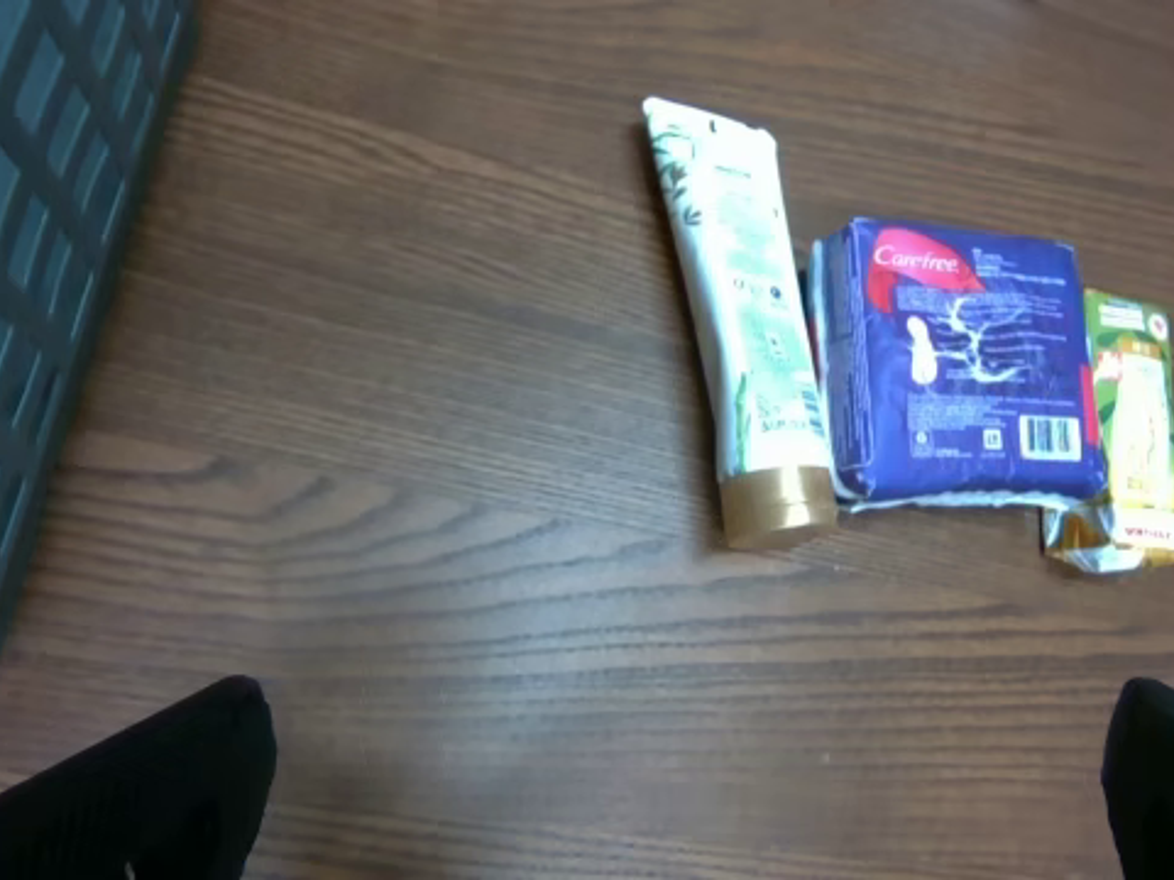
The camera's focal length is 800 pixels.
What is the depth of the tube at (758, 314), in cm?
36.6
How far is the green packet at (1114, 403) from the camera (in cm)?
39.9
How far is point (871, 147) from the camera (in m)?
0.430
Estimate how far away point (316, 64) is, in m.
0.357
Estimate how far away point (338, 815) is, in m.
0.291
